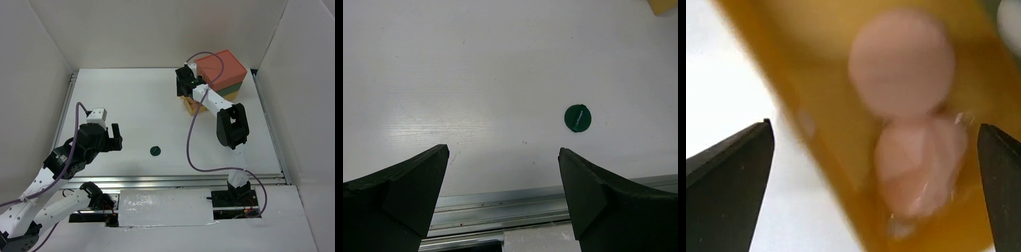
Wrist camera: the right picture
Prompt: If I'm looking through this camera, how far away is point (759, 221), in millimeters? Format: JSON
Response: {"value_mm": 252}

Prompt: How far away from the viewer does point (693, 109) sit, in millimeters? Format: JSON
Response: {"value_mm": 240}

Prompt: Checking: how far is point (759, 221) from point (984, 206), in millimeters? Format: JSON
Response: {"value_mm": 127}

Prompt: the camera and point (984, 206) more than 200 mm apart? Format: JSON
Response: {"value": true}

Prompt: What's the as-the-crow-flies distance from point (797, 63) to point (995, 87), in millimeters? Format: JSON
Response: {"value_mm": 116}

